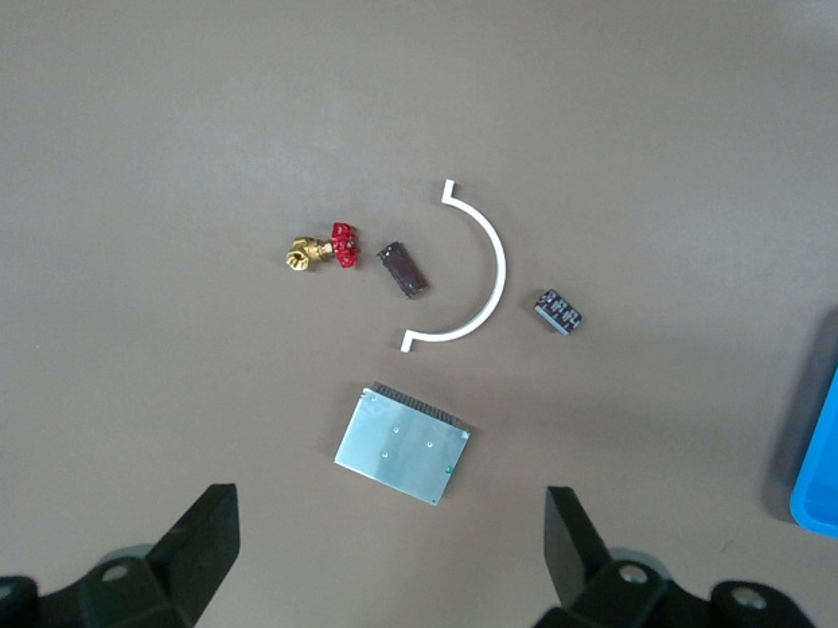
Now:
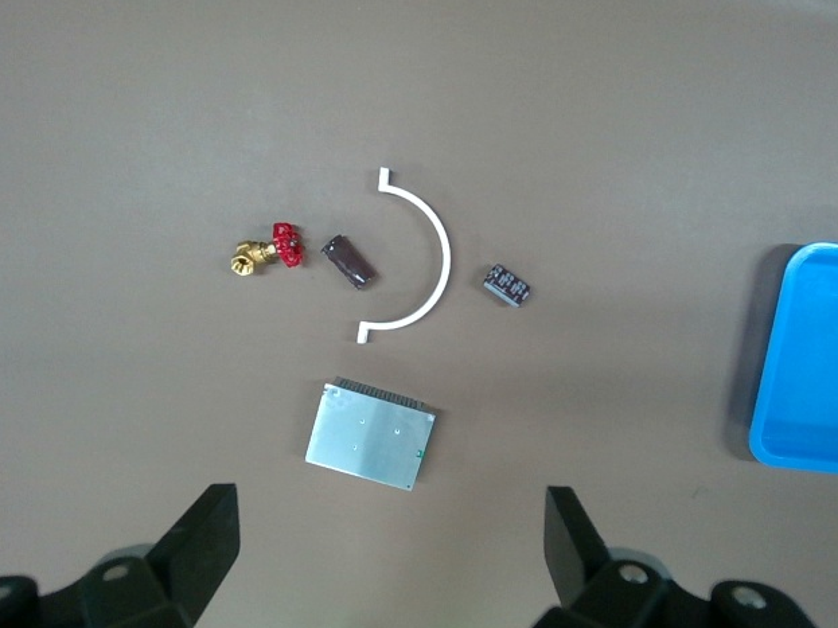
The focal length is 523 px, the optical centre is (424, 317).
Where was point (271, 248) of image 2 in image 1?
[327, 246]
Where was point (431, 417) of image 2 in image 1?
[465, 434]
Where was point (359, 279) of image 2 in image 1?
[411, 287]
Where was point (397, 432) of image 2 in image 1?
[429, 445]
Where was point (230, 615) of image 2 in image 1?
[239, 603]
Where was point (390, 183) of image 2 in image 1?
[453, 196]
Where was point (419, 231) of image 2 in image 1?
[476, 247]
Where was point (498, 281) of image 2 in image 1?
[550, 307]
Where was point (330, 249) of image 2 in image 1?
[386, 254]
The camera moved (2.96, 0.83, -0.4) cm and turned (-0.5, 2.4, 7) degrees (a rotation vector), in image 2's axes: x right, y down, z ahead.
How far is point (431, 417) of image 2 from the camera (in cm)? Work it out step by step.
In image 1: (465, 434)
Lens distortion: small
With the camera's turn undone = (465, 434) rotated by (0.5, -2.4, -7) degrees = (457, 424)
Disparity in x = 457 - 431 = 26 px
Pixels from centre = 457 - 424 = 33 px
Depth = (focal length · move right - pixels from centre · move ahead) / disparity = (523 · 2.96 - 33 · (-0.4)) / 26 = (1548.08 - (-13.2)) / 26 = 1561.28 / 26 = 60.0 cm
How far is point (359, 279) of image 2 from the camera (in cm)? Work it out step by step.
In image 1: (411, 287)
Lens distortion: small
With the camera's turn undone = (411, 287) rotated by (0.5, -2.4, -7) degrees = (385, 286)
Disparity in x = 385 - 359 = 26 px
Pixels from centre = 385 - 424 = -39 px
Depth = (focal length · move right - pixels from centre · move ahead) / disparity = (523 · 2.96 - (-39) · (-0.4)) / 26 = (1548.08 - 15.6) / 26 = 1532.48 / 26 = 58.9 cm
